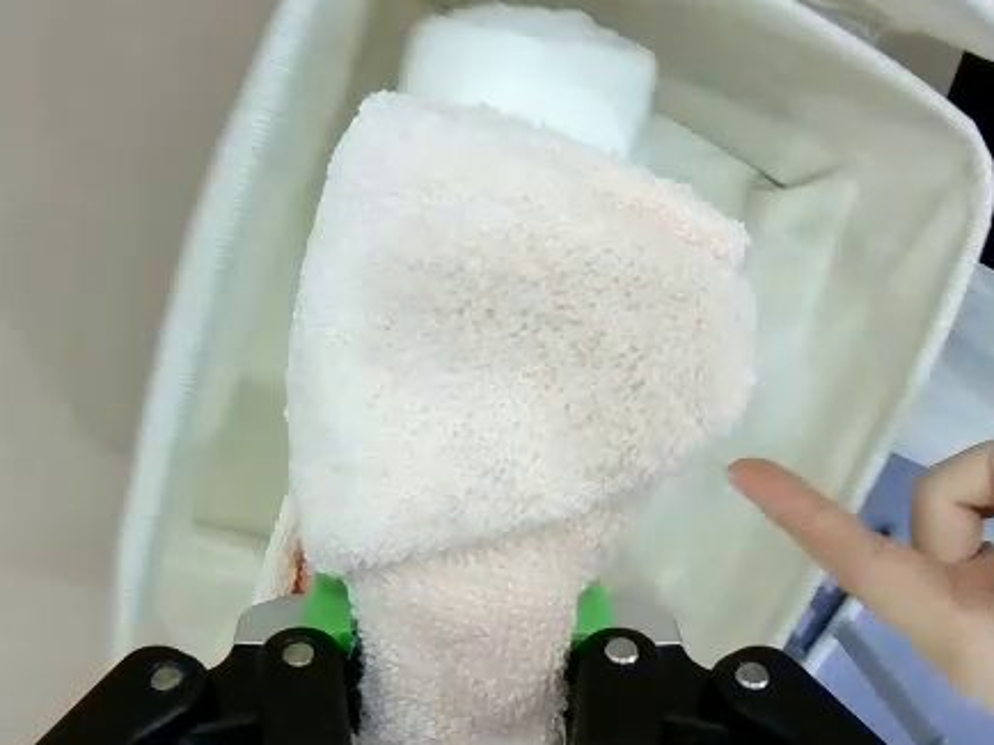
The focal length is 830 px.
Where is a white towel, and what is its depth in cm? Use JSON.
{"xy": [530, 76], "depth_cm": 22.4}
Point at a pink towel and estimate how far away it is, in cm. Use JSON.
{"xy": [518, 356], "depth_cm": 11.4}
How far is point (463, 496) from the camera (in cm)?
11.3
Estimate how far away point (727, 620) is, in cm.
31.7
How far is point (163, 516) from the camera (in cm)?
21.4
